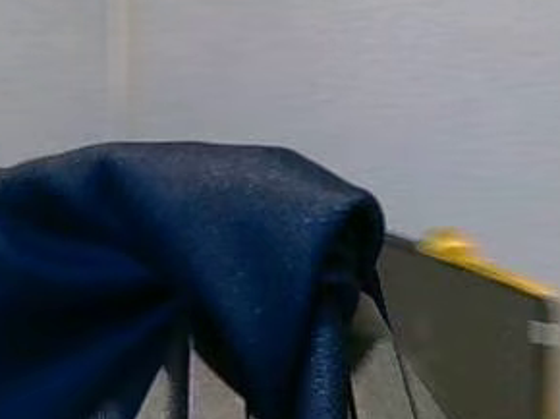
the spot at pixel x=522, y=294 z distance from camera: 45.4cm.
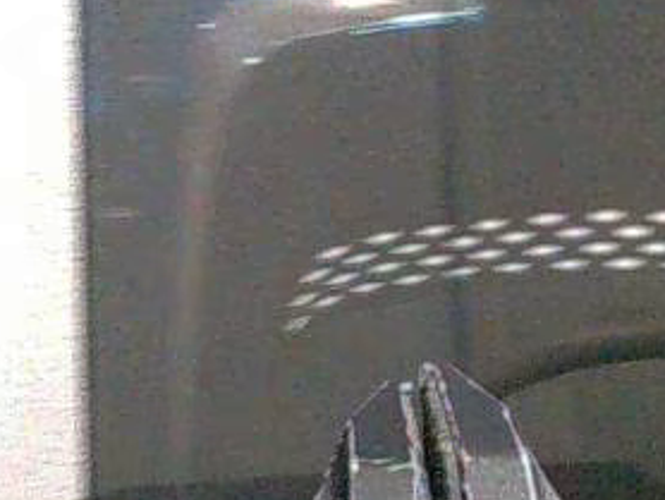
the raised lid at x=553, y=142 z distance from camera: 37.7cm.
